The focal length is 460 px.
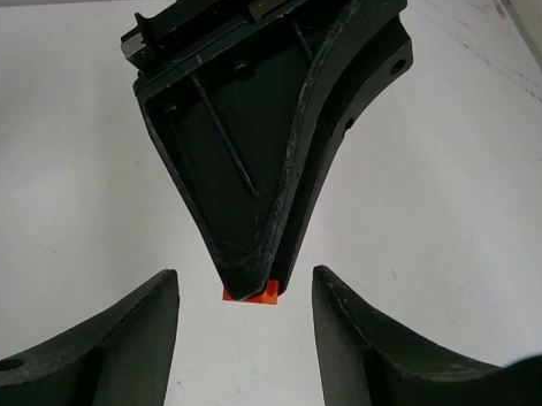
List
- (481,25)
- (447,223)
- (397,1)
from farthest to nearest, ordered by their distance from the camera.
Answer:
(481,25)
(447,223)
(397,1)

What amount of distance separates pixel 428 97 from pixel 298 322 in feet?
1.020

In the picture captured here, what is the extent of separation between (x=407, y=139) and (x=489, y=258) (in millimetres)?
150

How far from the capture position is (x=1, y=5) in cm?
54.8

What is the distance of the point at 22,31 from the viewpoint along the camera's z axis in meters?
0.527

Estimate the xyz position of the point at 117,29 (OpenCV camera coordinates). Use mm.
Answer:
(-182, -206, 542)

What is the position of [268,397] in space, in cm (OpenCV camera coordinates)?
(-0.2, 15.9, 36.5)

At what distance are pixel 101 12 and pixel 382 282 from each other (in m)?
0.454

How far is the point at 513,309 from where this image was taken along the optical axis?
421 mm

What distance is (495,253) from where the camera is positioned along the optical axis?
1.468 feet

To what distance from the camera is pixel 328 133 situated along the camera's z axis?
0.595 feet

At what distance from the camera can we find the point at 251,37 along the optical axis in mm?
156

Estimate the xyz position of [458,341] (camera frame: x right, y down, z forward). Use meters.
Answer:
(0.167, 0.123, 0.402)

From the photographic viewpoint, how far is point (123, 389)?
0.285ft

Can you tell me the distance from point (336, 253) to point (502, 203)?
0.191 metres

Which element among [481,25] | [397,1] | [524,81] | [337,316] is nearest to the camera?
[337,316]

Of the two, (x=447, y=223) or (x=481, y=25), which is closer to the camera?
(x=447, y=223)

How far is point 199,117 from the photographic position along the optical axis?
0.172 m

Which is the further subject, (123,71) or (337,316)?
(123,71)

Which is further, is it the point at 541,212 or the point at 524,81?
the point at 524,81

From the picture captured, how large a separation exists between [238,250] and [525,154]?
1.515ft

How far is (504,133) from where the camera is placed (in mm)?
521

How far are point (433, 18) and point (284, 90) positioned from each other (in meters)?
0.525
